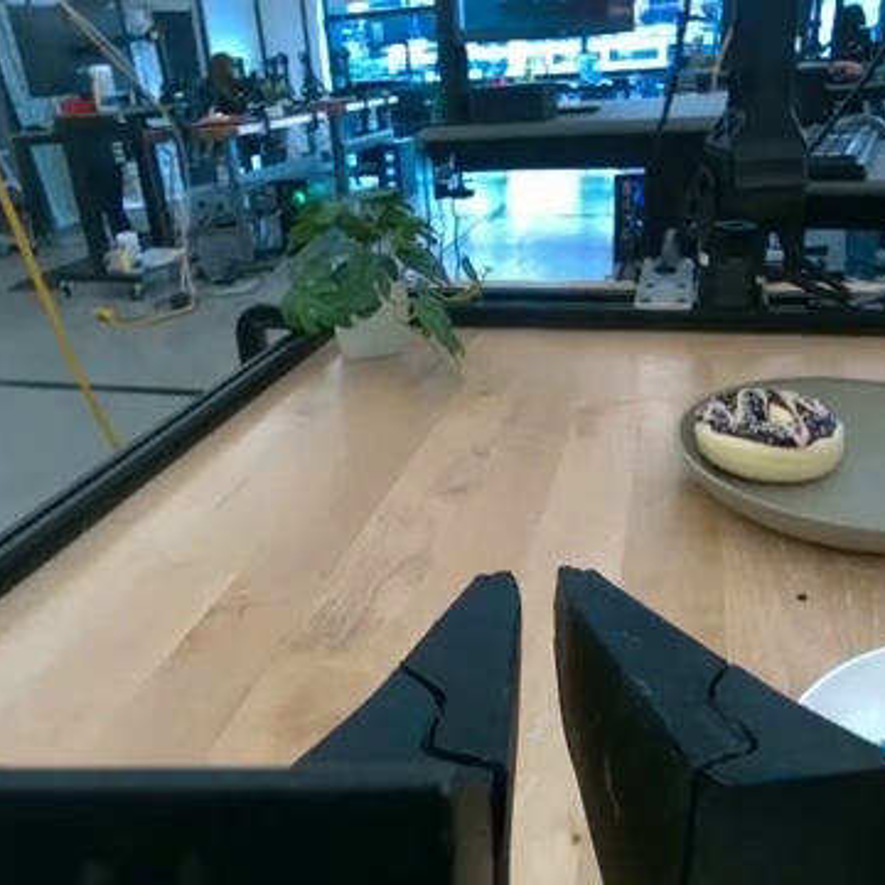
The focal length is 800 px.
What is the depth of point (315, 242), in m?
0.65
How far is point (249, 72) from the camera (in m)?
3.66
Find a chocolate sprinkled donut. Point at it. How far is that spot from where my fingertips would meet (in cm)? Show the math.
Where the fingertips would meet: pixel (528, 588), depth: about 11.0 cm
Chocolate sprinkled donut: pixel (768, 428), depth: about 43.6 cm
Forward = object depth - fingertip depth = 43.6 - 11.0 = 32.6 cm
Right of the fingertips: about 16.2 cm
Down from the fingertips: about -3.0 cm
Straight-line distance = sqrt(forward^2 + right^2 + down^2) = sqrt(32.6^2 + 16.2^2 + (-3.0)^2) = 36.5 cm
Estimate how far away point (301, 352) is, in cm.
67.4
